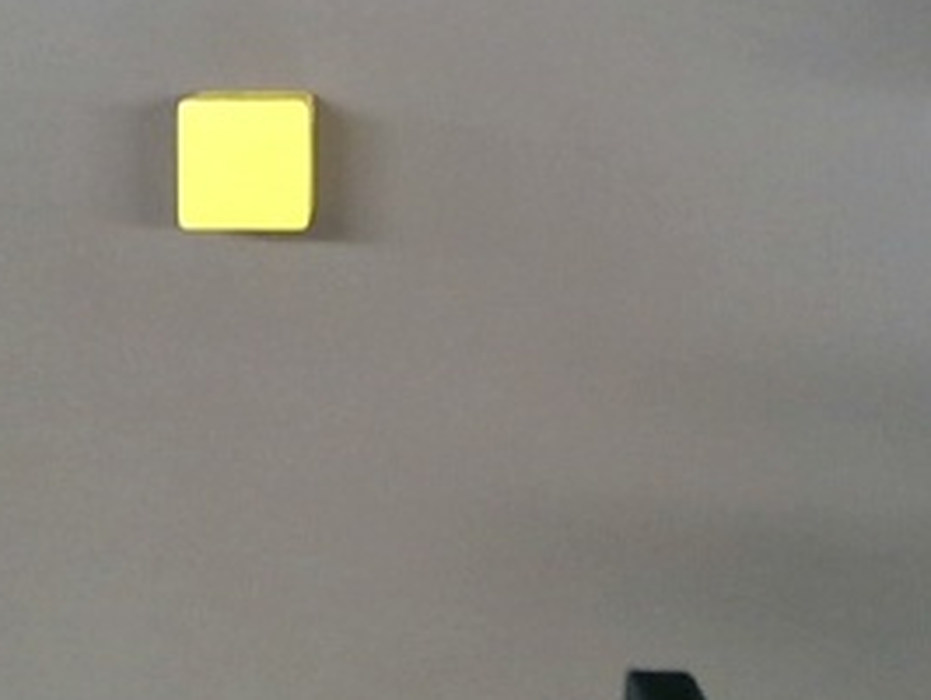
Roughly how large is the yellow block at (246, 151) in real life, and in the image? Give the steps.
Real size ≈ 5.2 cm
Opposite edges: (246, 92), (246, 229)
Size in the image = 229 − 92 = 137 px
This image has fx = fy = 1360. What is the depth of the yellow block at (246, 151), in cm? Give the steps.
Depth = focal length × real size / size in the image = 1360 × 5.2 / 137 = 51.6 cm
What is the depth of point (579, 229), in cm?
55.4
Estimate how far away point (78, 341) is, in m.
0.573
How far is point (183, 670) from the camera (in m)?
0.593
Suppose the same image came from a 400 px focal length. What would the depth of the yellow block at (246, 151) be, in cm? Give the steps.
Depth = focal length × real size / size in the image = 400 × 5.2 / 137 = 15.2 cm
